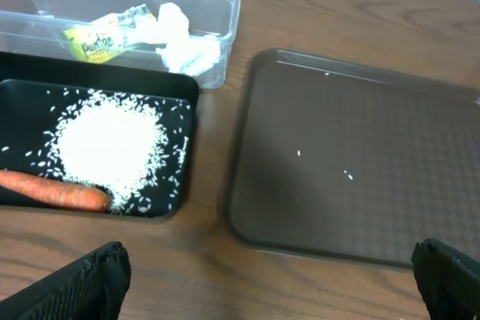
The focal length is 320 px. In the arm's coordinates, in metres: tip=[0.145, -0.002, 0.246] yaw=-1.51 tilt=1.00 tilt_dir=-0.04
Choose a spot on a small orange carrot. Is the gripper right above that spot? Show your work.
Small orange carrot: at (63, 195)
Spot straight below the gripper: (227, 308)
Gap right in the image ≈ -0.179 m
Gap up in the image ≈ 0.100 m
Image right, in the arm's axes = (cos(yaw), sin(yaw)) = (cos(-1.51), sin(-1.51)) = (0.061, -0.998)
Image up, in the arm's axes = (-sin(yaw), cos(yaw)) = (0.998, 0.061)
Move = gap right × image right + gap up × image up = -0.179 × (0.061, -0.998) + 0.100 × (0.998, 0.061) = (0.089, 0.185) m
Target = tip + move = (0.145, -0.002) + (0.089, 0.185) = (0.234, 0.183) m
Length of the move = √(0.089² + 0.185²) = 0.205 m
Lined up (within 0.02 m)? 0.205 ≥ 0.02, so no
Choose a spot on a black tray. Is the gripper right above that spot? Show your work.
Black tray: at (378, 163)
Spot straight below the gripper: (227, 308)
Gap right in the image ≈ 0.186 m
Gap up in the image ≈ 0.176 m
Image right, in the arm's axes = (cos(yaw), sin(yaw)) = (cos(-1.51), sin(-1.51)) = (0.061, -0.998)
Image up, in the arm's axes = (-sin(yaw), cos(yaw)) = (0.998, 0.061)
Move = gap right × image right + gap up × image up = 0.186 × (0.061, -0.998) + 0.176 × (0.998, 0.061) = (0.187, -0.175) m
Target = tip + move = (0.145, -0.002) + (0.187, -0.175) = (0.332, -0.177) m
Length of the move = √(0.187² + (-0.175)²) = 0.256 m
Lined up (within 0.02 m)? 0.256 ≥ 0.02, so no
